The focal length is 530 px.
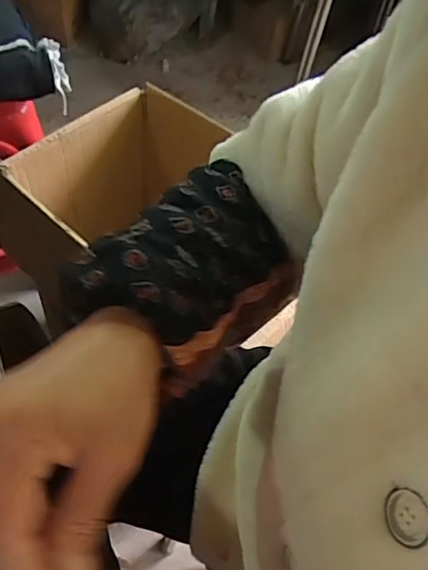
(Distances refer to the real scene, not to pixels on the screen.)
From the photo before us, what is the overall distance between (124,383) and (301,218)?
0.152 metres

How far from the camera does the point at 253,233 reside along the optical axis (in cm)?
33.1

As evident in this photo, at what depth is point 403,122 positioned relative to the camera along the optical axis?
23.3cm

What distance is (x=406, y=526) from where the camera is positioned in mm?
210

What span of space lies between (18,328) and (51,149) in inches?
11.80

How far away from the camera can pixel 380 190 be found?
24.6 cm

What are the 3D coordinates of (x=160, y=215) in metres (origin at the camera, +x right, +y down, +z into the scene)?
(-0.032, -0.034, 0.301)

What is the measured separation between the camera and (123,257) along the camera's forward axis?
0.848 ft

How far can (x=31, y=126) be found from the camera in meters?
1.074

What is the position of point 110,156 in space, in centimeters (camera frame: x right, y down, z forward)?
(-20.0, -22.3, 102.1)

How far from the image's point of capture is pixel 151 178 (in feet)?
3.896

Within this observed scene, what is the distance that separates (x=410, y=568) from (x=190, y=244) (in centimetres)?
18.4

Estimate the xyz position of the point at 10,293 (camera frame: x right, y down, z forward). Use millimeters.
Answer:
(-507, 34, 1272)

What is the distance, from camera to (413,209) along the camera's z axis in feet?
0.784

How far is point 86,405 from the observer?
0.211 meters
